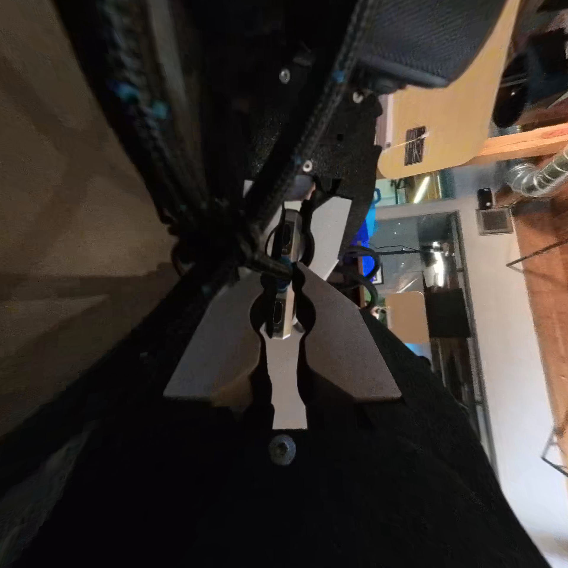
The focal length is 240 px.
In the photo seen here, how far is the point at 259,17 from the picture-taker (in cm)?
11.7

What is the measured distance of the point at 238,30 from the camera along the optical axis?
0.122 meters

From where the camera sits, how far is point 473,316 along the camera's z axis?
335.1cm

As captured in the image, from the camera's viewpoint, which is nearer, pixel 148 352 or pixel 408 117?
pixel 148 352

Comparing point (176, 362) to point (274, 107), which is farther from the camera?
point (274, 107)

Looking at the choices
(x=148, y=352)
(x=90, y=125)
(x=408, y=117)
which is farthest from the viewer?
(x=408, y=117)

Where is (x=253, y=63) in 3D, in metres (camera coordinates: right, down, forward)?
(-0.015, -0.107, 0.115)

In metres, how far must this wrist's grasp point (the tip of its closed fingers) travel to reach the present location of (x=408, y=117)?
0.524

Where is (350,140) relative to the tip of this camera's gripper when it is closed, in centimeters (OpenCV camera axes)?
(3.7, -6.7, -2.0)

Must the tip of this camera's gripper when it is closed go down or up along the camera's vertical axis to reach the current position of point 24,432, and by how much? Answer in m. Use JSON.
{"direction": "down", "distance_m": 0.051}

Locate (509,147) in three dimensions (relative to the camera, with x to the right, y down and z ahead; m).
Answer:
(2.272, -1.376, 2.397)

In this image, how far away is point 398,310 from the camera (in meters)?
1.626

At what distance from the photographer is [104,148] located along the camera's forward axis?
3.27 inches

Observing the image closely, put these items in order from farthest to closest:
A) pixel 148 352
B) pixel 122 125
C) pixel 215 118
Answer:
pixel 215 118, pixel 148 352, pixel 122 125

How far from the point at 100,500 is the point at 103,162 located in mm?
95

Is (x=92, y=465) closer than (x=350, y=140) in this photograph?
Yes

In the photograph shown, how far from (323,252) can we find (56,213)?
13.1 centimetres

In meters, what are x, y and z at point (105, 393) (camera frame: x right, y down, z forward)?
(-0.051, 0.031, 0.068)

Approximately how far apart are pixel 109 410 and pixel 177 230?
50 mm

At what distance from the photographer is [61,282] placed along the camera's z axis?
0.226ft

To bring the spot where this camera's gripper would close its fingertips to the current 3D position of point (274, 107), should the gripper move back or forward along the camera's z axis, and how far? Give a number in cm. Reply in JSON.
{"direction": "back", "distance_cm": 3.2}

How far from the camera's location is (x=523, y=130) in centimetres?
274.1

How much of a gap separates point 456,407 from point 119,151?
136 mm

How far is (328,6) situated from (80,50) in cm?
4.9

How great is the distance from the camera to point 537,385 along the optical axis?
3.000 metres

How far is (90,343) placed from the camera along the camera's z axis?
7.6 centimetres

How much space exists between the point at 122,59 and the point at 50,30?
74mm
